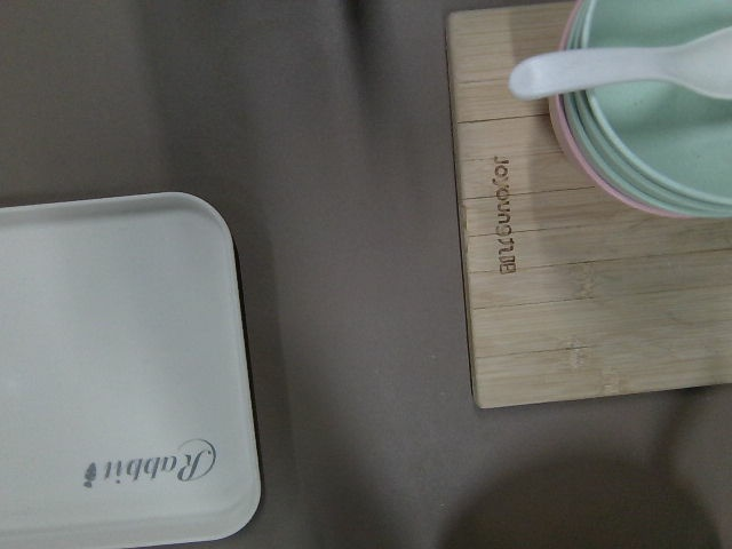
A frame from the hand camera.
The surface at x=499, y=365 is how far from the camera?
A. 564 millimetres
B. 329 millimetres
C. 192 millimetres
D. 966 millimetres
B.
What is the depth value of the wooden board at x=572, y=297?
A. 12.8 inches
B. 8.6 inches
A.
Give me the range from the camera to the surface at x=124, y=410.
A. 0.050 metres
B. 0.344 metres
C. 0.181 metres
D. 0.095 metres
B.
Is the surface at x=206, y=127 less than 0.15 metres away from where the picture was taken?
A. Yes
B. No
B.
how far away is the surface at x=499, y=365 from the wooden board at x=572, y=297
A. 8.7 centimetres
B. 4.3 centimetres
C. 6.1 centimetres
C.
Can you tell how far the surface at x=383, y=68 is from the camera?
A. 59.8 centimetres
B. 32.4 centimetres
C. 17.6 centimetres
B.
